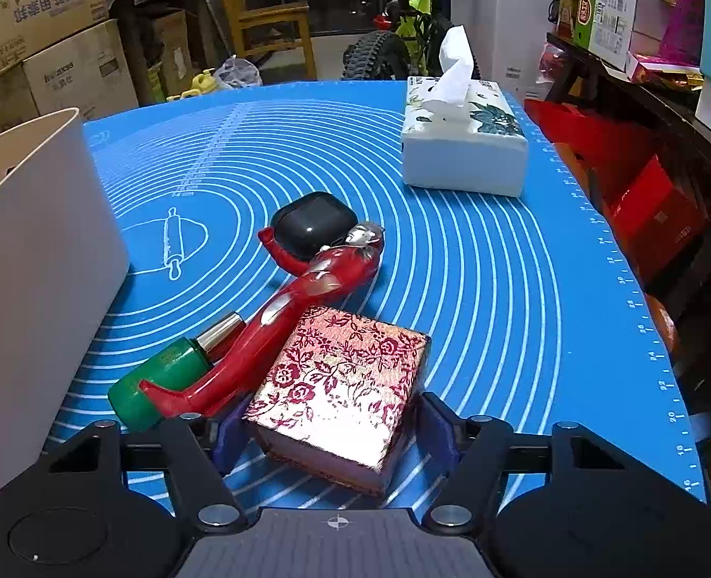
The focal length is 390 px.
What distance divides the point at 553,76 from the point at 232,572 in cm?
129.9

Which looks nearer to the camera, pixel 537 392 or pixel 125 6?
pixel 537 392

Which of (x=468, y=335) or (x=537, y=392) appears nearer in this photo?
(x=537, y=392)

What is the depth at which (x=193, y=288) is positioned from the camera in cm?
22.2

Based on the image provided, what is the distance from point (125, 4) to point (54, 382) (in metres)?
1.178

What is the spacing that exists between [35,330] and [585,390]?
0.266 meters

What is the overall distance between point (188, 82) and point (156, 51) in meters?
0.289

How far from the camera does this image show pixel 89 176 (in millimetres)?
175

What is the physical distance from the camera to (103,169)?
36.2cm

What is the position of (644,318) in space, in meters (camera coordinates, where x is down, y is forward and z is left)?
(0.015, 0.192, -0.176)

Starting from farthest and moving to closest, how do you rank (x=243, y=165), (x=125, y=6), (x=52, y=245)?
(x=125, y=6)
(x=243, y=165)
(x=52, y=245)

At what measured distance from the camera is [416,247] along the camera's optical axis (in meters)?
0.237

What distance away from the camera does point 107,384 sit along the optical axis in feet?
0.579

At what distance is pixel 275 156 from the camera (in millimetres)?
329

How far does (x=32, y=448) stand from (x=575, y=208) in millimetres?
379

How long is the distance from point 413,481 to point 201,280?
0.541ft

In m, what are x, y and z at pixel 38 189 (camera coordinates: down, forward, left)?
(-0.049, 0.133, 0.144)

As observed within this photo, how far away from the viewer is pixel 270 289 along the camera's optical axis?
21.9cm

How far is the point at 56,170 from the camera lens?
0.144 meters

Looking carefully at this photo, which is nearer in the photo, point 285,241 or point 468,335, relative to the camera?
point 468,335

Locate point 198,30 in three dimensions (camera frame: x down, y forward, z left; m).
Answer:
(-1.128, 1.335, 0.655)

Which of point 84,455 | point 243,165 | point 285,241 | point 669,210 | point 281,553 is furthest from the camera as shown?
point 669,210

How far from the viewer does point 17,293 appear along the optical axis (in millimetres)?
126
